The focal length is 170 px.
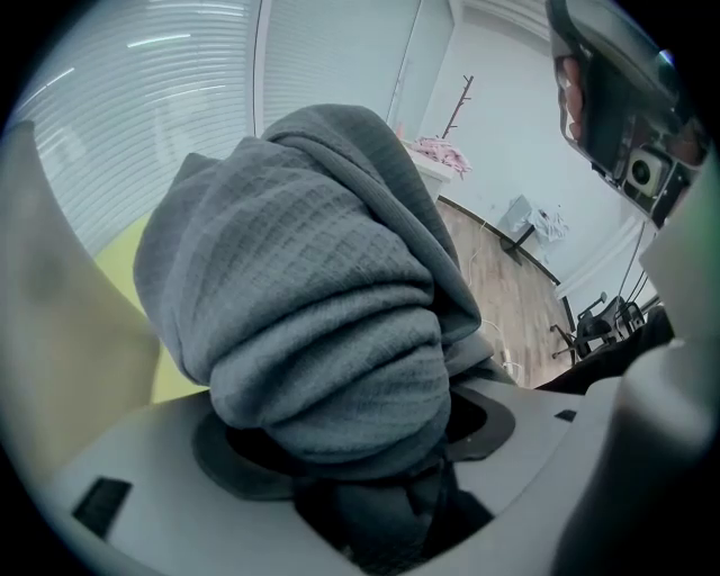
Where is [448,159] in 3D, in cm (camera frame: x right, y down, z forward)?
(44.3, -64.8, 67.5)

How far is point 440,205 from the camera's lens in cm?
212.0

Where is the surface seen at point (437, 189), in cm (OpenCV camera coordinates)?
(30.6, -39.2, 58.5)

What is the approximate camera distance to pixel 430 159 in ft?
2.22

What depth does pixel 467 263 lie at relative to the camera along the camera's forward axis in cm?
146.9

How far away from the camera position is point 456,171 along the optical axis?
672 mm

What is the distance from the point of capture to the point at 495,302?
125.6 centimetres

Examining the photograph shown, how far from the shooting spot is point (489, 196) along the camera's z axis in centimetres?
176.6

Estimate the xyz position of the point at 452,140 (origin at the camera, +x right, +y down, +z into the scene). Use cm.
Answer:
(110.9, -177.3, 149.5)

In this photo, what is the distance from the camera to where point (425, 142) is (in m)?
0.69

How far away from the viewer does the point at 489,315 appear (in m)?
1.16

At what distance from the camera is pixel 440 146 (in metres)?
0.67
